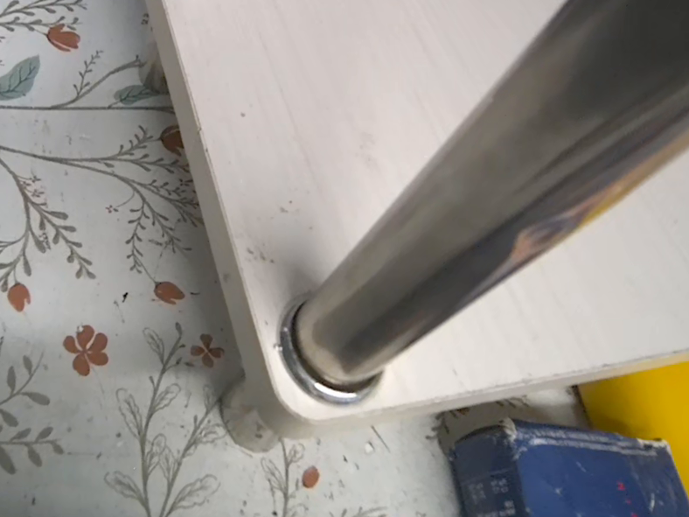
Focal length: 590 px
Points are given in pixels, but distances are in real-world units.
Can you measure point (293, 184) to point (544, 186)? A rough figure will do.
approx. 100 millimeters

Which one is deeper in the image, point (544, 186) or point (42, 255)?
point (42, 255)

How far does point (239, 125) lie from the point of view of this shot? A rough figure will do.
approx. 192 millimeters

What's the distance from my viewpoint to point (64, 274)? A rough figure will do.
approx. 204 millimeters

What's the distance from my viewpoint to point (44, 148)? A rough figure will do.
approx. 225 millimeters

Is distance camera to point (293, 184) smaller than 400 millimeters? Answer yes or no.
yes

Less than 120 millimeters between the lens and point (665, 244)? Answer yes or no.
no

